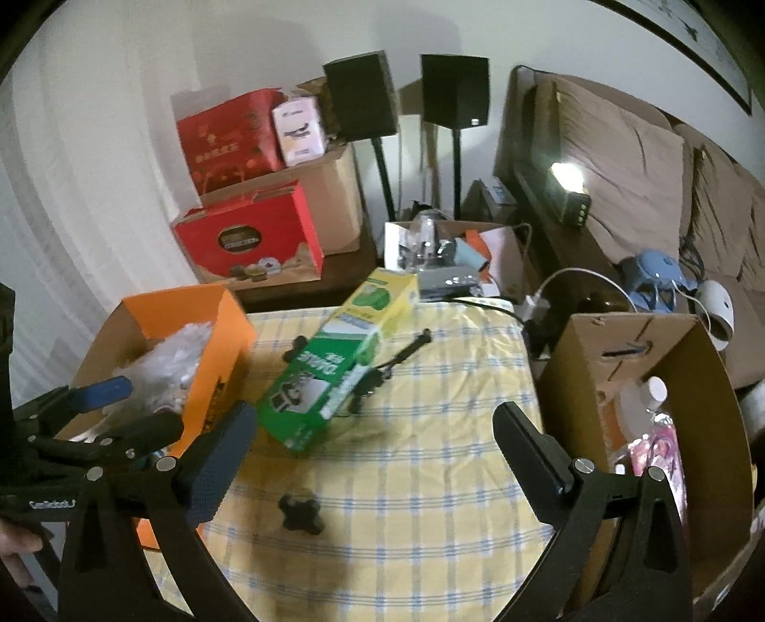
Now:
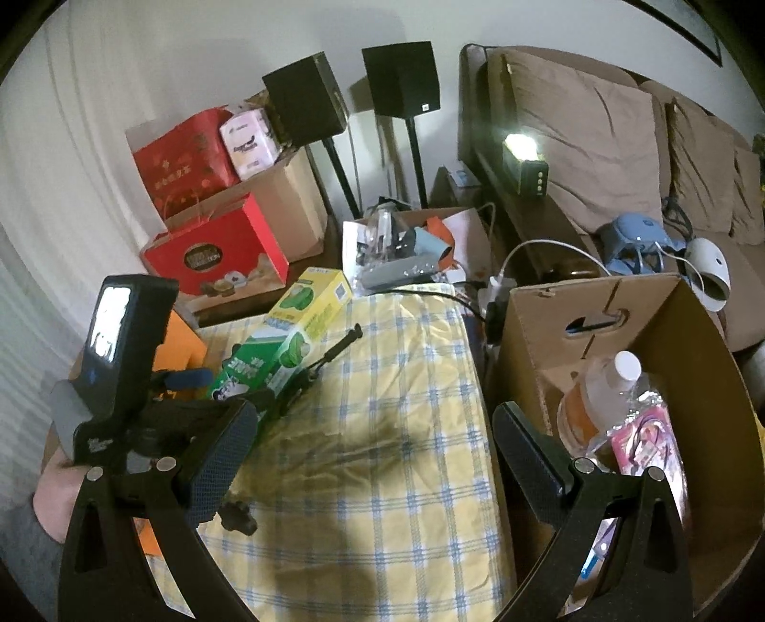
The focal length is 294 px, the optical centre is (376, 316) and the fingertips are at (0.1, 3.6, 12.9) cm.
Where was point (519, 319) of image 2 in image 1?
[580, 341]
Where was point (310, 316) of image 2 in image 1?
[388, 317]
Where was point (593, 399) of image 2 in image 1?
[626, 415]
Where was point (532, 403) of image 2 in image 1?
[586, 415]
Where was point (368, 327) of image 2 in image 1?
[436, 332]
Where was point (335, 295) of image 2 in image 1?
[408, 299]
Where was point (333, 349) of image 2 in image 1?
[404, 351]
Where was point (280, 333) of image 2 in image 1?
[359, 331]
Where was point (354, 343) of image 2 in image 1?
[424, 347]
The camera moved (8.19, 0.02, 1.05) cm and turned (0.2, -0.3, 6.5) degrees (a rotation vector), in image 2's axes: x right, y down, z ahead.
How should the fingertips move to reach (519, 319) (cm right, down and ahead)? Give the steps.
In image 1: (580, 341)
Lens distortion: too large to triangulate
Depth by eye ≈ 22.2 cm
Right of the camera ≈ 11.8 cm
Down from the camera ≈ 0.2 cm
Offset = (right, down, depth) - fingertips = (11.8, 0.2, 22.2) - (0.1, 3.6, 12.9) = (11.7, -3.4, 9.3) cm
Would closing now pinch that exact spot? no
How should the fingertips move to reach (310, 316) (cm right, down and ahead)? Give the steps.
In image 1: (388, 317)
Lens distortion: small
Without the rotation = (388, 317) rotated by (-0.2, 0.3, -6.5) degrees = (390, 317)
Shift in x = 390 - 310 = 80 px
Pixels from centre = 390 - 376 = 14 px
Depth = (focal length * move right - pixels from centre * move ahead) / shift = (294 * 8.19 - 14 * 1.05) / 80 = (2407.86 - 14.7) / 80 = 2393.16 / 80 = 29.9 cm
Right of the camera = (x - centre x) * depth / focal length = (310 - 376) * 29.9 / 294 = -6.7 cm
Down from the camera = (y - centre y) * depth / focal length = (316 - 316) * 29.9 / 294 = 0.0 cm
Offset = (right, down, depth) - fingertips = (-6.7, 0.0, 29.9) - (0.1, 3.6, 12.9) = (-6.8, -3.6, 17.0) cm
Would closing now pinch that exact spot? no
